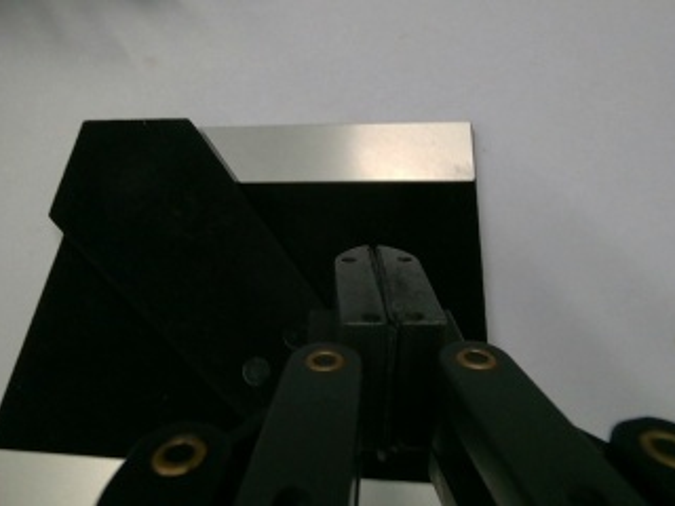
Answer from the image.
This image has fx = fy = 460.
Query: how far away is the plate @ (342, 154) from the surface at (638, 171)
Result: 11.0 cm
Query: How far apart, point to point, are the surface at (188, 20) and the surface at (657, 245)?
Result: 23.1 cm
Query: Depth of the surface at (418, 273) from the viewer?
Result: 9.4 cm
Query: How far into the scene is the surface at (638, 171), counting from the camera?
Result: 16.9 cm
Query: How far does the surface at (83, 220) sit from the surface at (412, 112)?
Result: 13.9 cm
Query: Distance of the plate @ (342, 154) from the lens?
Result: 18.2 cm
